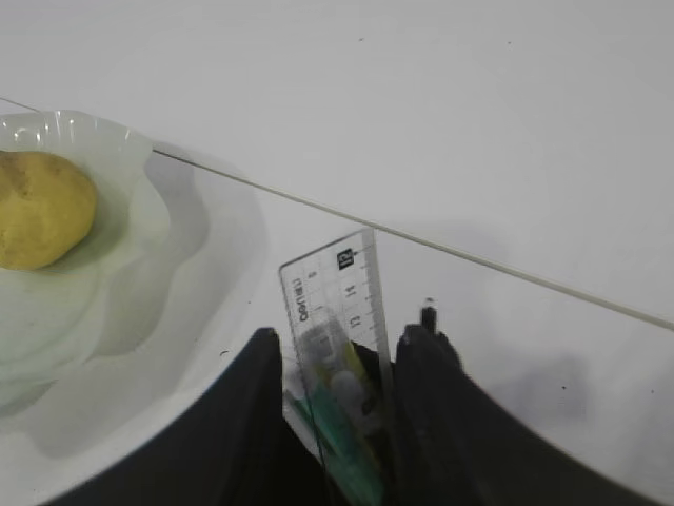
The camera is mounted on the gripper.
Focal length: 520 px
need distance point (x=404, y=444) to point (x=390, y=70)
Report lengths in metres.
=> around 0.335 metres
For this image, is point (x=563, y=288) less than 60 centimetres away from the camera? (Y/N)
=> Y
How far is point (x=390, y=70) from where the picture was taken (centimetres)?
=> around 39.5 centimetres
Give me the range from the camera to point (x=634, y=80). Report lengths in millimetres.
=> around 342 millimetres
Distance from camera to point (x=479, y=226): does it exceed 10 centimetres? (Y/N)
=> Y
